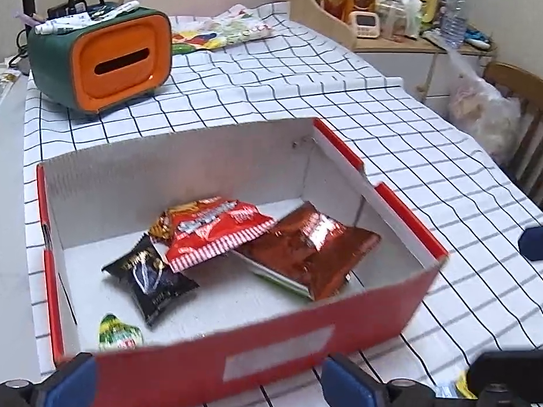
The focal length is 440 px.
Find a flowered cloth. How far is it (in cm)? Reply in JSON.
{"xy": [215, 28], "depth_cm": 86.3}
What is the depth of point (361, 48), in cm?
84.4
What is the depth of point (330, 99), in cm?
69.0
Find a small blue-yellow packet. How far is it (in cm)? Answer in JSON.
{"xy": [453, 385], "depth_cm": 31.1}
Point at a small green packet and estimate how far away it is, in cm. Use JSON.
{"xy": [116, 333], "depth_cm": 34.5}
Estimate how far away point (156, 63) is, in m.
0.642
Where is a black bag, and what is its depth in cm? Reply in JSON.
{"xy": [152, 278], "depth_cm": 36.8}
